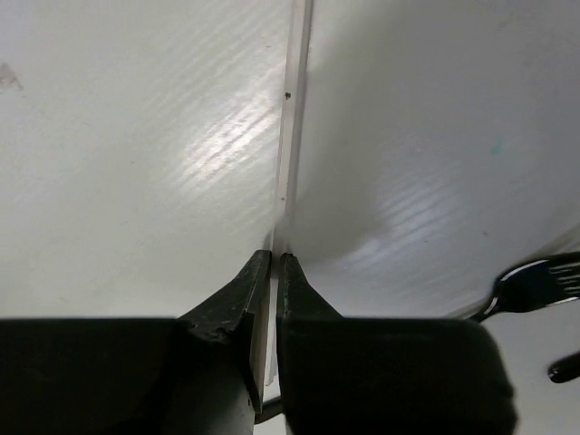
Judging from the image, how far is pixel 401,294 from pixel 75,192?
[A] 0.260 meters [B] 0.149 meters
Answer: [B] 0.149 meters
what is distance of pixel 465,314 to the camera
[A] 0.150 meters [B] 0.397 meters [C] 0.092 meters [D] 0.244 meters
Answer: [A] 0.150 meters
Distance between pixel 336,16 and pixel 488,92 please
[A] 0.006 meters [B] 0.026 meters [C] 0.013 meters [D] 0.053 meters
Answer: [D] 0.053 meters
Pixel 401,294 is how far from the camera?
[A] 0.075 meters [B] 0.037 meters [C] 0.019 meters [D] 0.151 meters
Answer: [D] 0.151 meters
